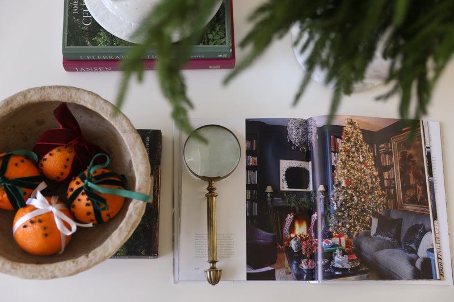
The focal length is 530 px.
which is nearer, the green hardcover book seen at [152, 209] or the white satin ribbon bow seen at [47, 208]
white satin ribbon bow
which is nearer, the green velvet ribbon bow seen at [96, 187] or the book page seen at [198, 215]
green velvet ribbon bow
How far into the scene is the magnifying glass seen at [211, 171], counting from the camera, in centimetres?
85
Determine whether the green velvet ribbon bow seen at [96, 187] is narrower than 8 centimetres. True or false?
False
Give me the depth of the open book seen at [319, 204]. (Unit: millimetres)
862
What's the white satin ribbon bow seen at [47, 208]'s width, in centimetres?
8
